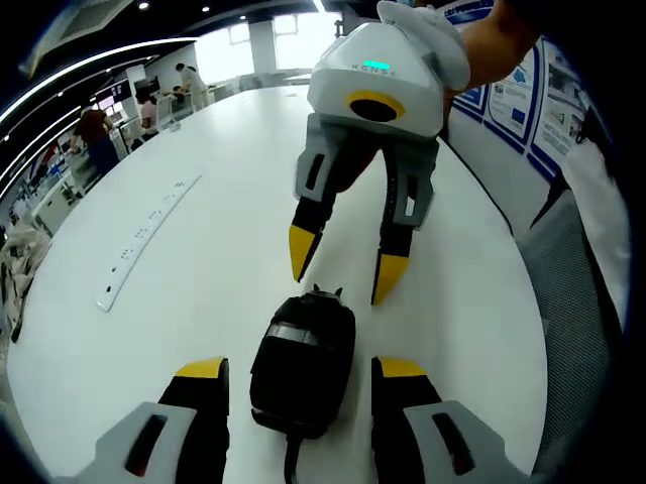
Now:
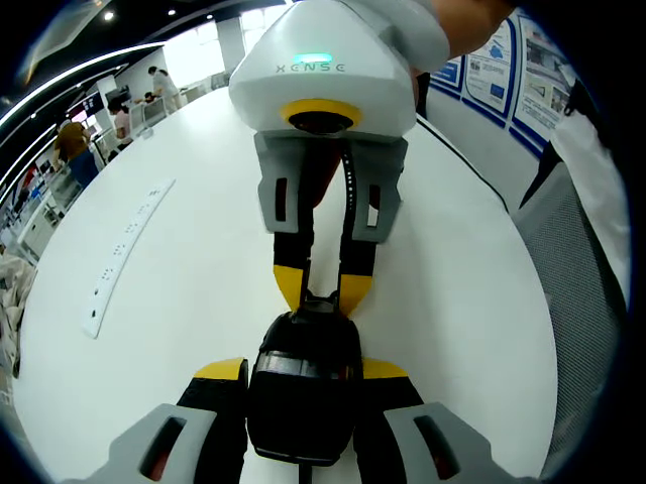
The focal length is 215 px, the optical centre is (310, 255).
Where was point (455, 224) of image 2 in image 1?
[470, 242]
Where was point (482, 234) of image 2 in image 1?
[495, 254]
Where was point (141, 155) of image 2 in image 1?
[168, 147]
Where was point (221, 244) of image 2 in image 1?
[246, 239]
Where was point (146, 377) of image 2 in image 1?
[155, 359]
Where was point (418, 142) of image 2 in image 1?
[442, 160]
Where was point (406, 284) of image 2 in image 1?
[419, 294]
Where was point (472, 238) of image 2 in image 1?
[485, 257]
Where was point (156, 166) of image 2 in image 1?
[184, 159]
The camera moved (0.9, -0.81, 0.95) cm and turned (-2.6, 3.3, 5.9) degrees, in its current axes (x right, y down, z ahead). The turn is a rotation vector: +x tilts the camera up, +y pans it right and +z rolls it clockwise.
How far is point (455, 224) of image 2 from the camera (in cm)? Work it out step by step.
Match in image 1: (470, 242)
Lens distortion: too large to triangulate
Depth ~ 21.9 cm
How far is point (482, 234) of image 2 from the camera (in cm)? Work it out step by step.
Match in image 1: (495, 254)
Lens distortion: too large to triangulate
Depth ~ 20.9 cm
